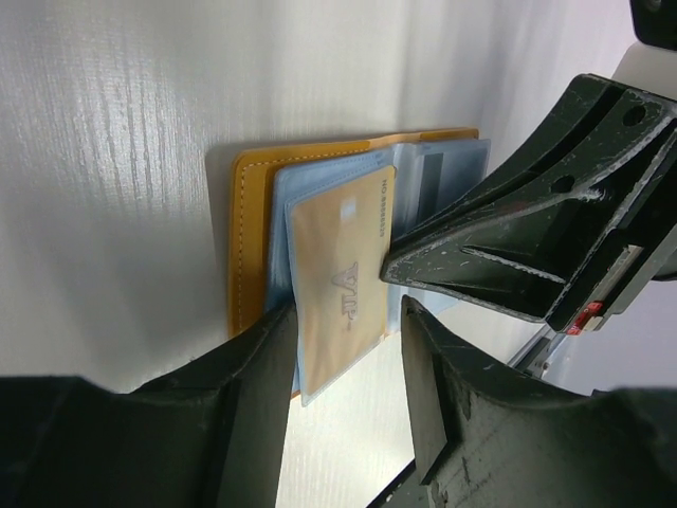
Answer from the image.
Q: Which of the spot at [114, 247] and the spot at [251, 204] is at the front, depth-wise? Answer in a sentence.
A: The spot at [114, 247] is nearer the lens.
Q: Is the spot at [214, 336] nearer to the point the photo was taken from than the spot at [524, 362]? (yes/no)
A: yes
Q: Of the spot at [212, 207] and the spot at [220, 484], is the latter farther from the camera? (yes/no)
A: no
Q: Say how far the spot at [251, 204] is from the spot at [220, 484]. [cm] Tell me briefly.
A: Just about 7.9 cm.
Q: The spot at [214, 336] to the spot at [212, 207], how far (cm)? Tell me briefly.
A: Estimated: 4.3 cm.
Q: At what distance from the camera does the spot at [191, 252] appear (cm)? Tell me briefly.
A: Depth: 11.9 cm.
